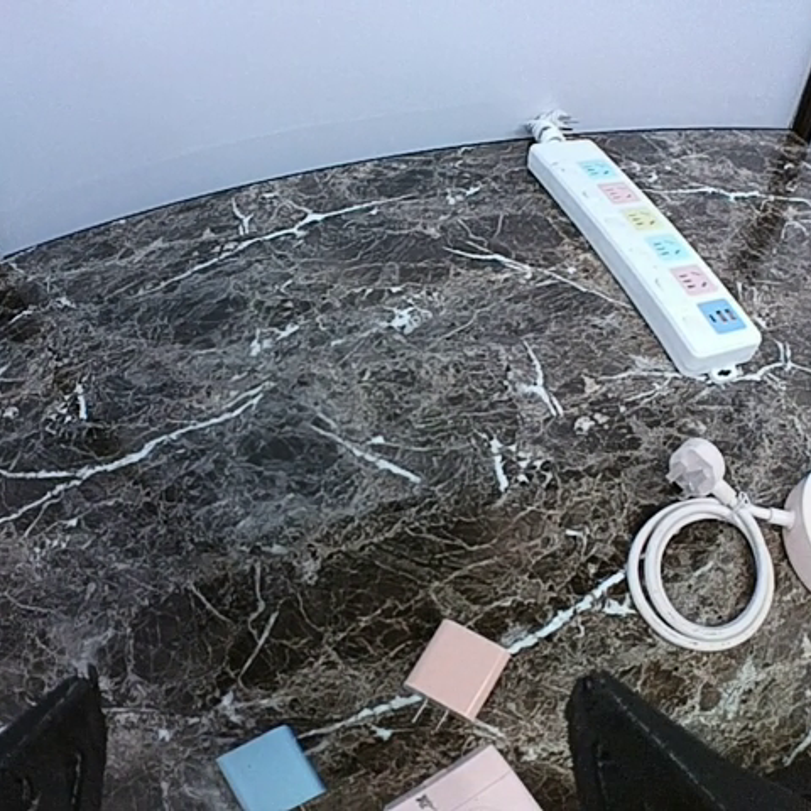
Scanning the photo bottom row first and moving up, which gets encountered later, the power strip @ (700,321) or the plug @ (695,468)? the power strip
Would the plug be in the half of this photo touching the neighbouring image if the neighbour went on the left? no
